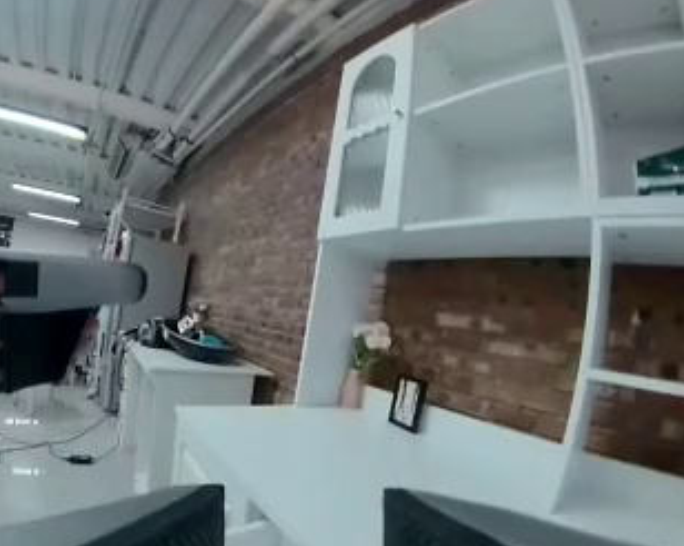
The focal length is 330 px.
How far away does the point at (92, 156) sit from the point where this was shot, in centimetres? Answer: approximately 410 centimetres
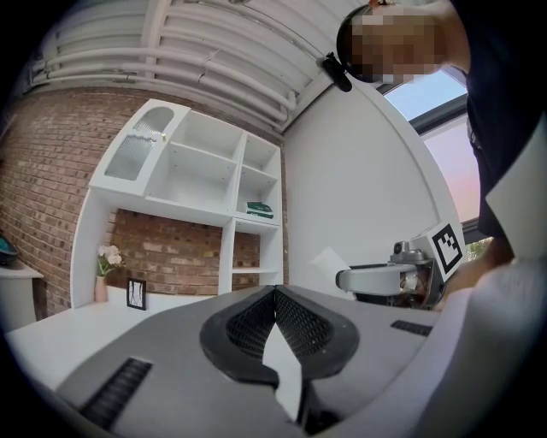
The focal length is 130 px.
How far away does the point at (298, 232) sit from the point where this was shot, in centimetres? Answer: approximately 111 centimetres
